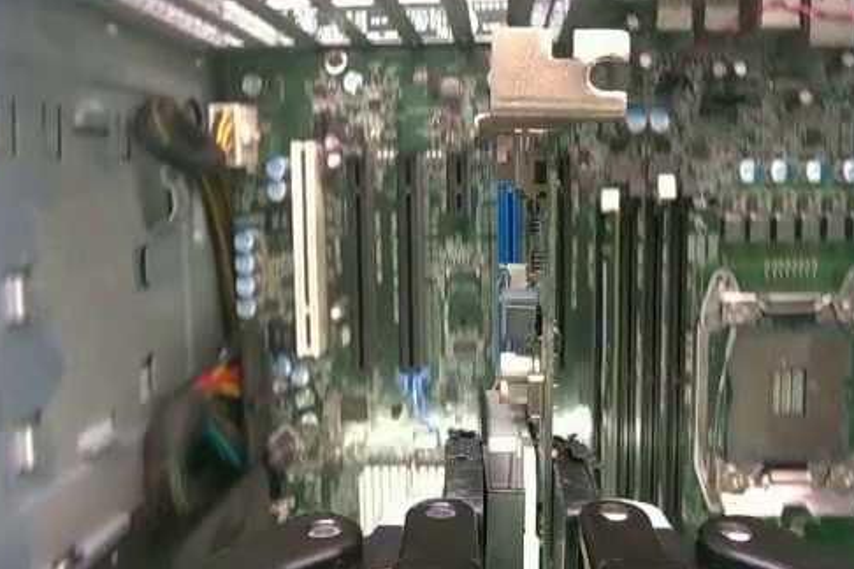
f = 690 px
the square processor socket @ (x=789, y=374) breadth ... 5 centimetres
